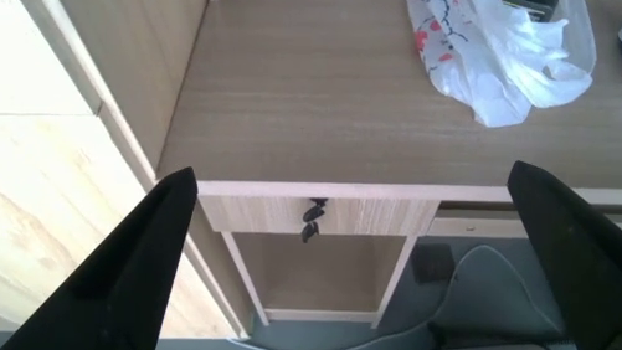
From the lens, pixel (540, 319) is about 39.8 inches away.
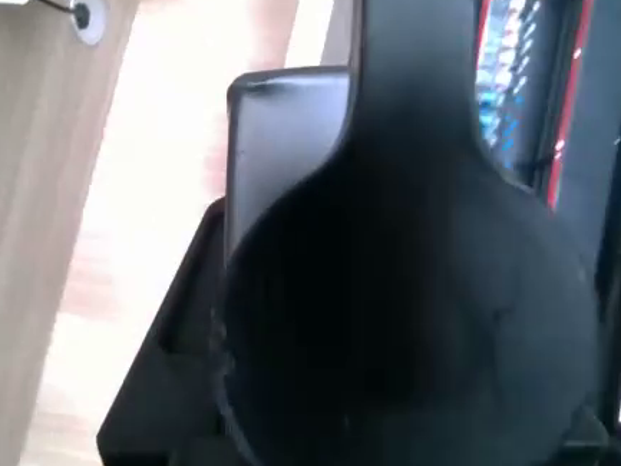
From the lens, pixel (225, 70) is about 21.2 inches away.
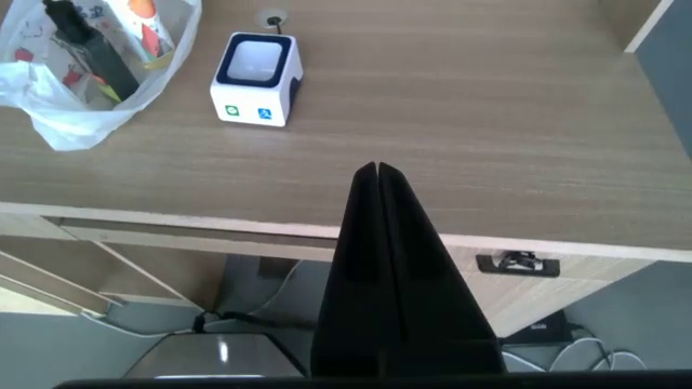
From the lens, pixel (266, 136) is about 18.8 inches away.
